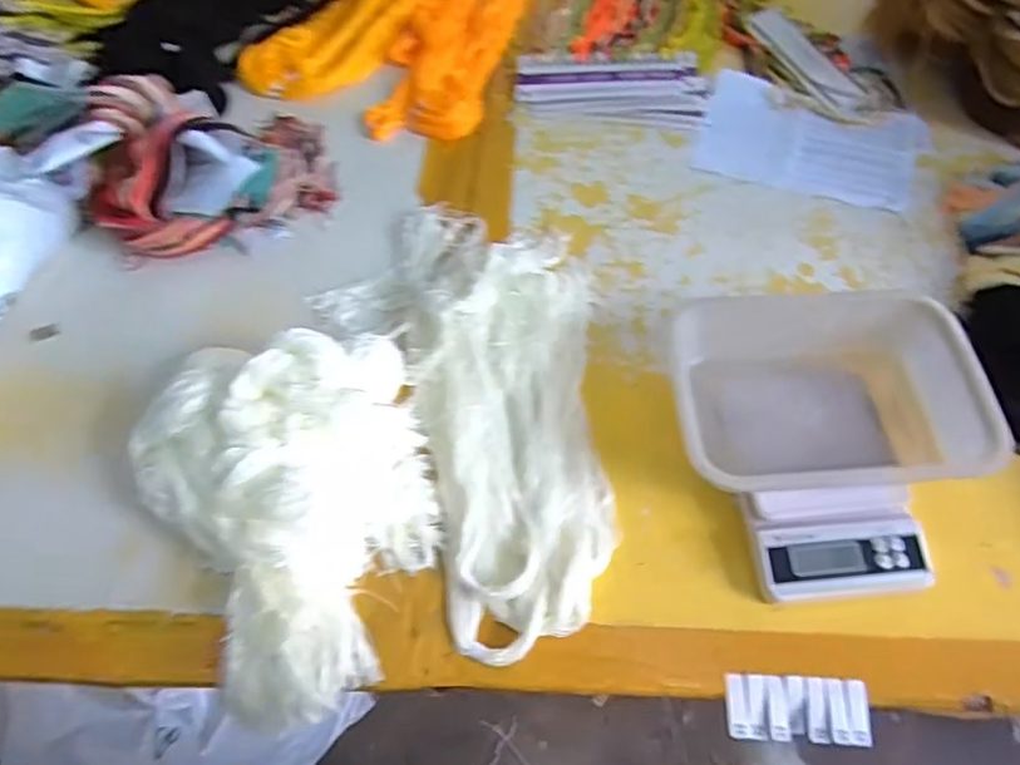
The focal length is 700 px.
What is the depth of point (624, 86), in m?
1.017
